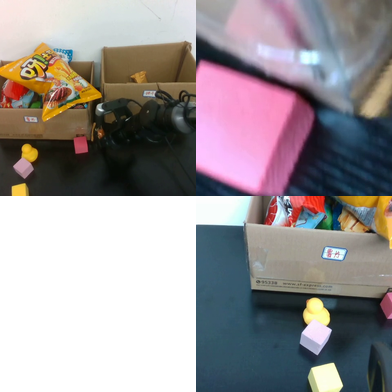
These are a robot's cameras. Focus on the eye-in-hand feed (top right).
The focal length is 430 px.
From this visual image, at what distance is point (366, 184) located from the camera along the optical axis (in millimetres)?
172

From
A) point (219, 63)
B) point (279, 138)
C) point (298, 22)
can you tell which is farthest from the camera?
point (219, 63)

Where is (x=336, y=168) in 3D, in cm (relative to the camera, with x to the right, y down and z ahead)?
(1.7, 2.9, 17.6)

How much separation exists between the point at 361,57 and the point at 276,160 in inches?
1.98

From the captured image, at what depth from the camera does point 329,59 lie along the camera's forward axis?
11.9cm

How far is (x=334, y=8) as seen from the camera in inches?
3.89

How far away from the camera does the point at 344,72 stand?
12.9 centimetres

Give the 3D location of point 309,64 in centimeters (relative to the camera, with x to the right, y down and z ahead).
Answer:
(0.4, -0.9, 12.4)

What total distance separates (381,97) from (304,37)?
0.071 m

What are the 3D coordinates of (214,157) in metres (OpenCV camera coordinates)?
(-0.029, 0.022, 0.153)

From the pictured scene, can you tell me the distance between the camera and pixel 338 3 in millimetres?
99

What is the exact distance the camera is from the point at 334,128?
0.179 metres

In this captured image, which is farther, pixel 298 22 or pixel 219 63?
pixel 219 63

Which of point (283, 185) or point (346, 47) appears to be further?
point (283, 185)

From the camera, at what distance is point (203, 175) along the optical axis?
7.38 inches

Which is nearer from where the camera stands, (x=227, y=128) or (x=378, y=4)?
(x=378, y=4)

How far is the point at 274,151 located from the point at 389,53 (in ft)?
0.173

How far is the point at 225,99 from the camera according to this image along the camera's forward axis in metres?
0.157

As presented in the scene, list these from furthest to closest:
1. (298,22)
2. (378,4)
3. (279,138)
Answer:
(279,138) > (378,4) > (298,22)

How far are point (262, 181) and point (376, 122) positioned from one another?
5.5cm

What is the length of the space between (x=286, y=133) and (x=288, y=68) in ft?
0.093

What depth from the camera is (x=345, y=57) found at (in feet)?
0.399

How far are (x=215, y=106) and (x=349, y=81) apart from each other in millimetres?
51
